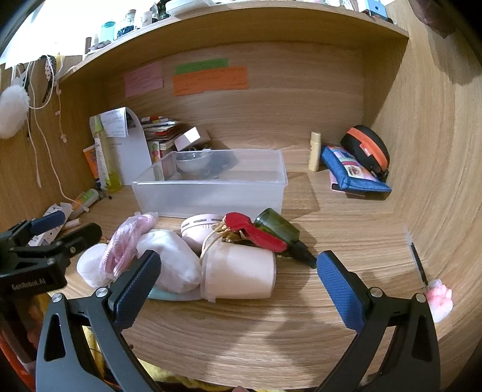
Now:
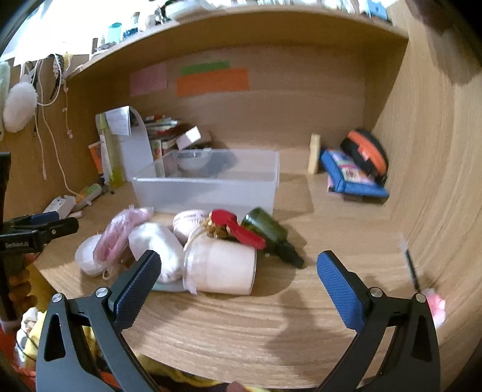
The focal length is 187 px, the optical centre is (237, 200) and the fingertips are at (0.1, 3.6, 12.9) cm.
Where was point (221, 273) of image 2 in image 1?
[241, 279]
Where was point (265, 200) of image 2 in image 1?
[272, 200]
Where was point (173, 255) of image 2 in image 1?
[188, 264]
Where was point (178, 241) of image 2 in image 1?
[190, 247]
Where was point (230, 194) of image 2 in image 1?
[235, 195]
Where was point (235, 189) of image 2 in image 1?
[240, 190]
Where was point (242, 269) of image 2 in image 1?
[261, 273]
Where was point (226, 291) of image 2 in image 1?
[246, 297]
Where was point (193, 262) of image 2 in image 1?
[211, 270]
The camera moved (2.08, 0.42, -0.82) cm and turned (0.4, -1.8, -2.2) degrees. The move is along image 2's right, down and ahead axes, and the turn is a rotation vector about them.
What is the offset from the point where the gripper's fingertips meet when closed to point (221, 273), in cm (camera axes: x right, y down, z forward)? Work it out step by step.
Same point in image 1: (241, 279)
Lens distortion: small
With the camera's turn undone = (241, 279) rotated by (-0.4, 1.8, 2.2) degrees = (244, 281)
Disparity in x = 244 − 221 = 23 px
Pixels from centre = 244 − 237 = 7 px
Depth = (focal length × move right − pixels from centre × move ahead) ÷ disparity = (187 × 2.08 − 7 × (-0.82)) ÷ 23 = (388.96 − (-5.74)) ÷ 23 = 394.7 ÷ 23 = 17.2 cm
Right of the camera ≈ -1.6 cm
Down from the camera ≈ 7.1 cm
Offset = (right, down, depth) − fingertips = (-1.6, 7.1, 17.2) − (0.1, 3.6, 12.9) = (-1.7, 3.5, 4.3) cm
Would closing now pinch that exact spot? no
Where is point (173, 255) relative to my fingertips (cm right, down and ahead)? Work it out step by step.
Same point in image 1: (188, 264)
Lens distortion: too large to triangulate
Estimated depth ≈ 16.3 cm
Right of the camera ≈ -6.1 cm
Down from the camera ≈ 5.2 cm
Offset = (right, down, depth) − fingertips = (-6.1, 5.2, 16.3) − (0.1, 3.6, 12.9) = (-6.2, 1.6, 3.4) cm
Would closing now pinch that exact spot? no
